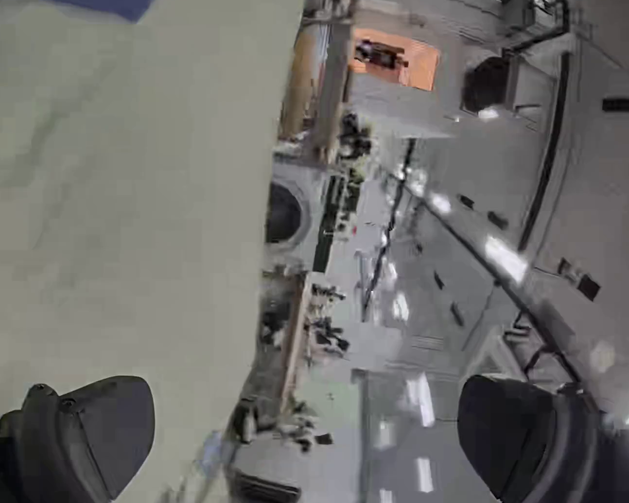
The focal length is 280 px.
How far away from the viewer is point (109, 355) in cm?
27.1

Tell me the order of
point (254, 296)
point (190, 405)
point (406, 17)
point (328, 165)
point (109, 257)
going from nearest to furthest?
point (109, 257), point (190, 405), point (254, 296), point (328, 165), point (406, 17)

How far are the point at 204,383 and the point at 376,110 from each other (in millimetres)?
6117

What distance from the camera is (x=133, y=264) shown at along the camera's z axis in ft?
0.99

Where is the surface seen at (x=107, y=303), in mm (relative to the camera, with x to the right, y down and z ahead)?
(-241, 64, 261)

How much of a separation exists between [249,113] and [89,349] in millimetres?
529

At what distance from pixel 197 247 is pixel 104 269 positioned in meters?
0.24

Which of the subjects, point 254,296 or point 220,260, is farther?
point 254,296

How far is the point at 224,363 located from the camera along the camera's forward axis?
33.36 inches

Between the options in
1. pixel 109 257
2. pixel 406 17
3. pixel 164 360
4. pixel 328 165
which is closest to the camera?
pixel 109 257

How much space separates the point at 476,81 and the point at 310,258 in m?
5.84

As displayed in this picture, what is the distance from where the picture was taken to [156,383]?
406 millimetres

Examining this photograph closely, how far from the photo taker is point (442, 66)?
472.2 centimetres

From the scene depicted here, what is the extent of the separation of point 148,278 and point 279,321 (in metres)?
4.24

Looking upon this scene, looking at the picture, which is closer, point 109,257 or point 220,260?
point 109,257

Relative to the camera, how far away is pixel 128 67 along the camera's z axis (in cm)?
18.6

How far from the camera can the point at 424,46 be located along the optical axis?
4666 mm

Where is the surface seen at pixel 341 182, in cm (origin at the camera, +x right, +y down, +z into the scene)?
(14.2, -35.4, 138.9)

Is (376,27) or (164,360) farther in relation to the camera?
(376,27)

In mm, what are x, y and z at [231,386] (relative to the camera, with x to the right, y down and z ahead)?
(-334, 556, 1016)

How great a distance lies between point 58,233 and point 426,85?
6.75 meters

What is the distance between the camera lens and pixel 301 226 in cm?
150.5

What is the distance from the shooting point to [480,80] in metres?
4.37
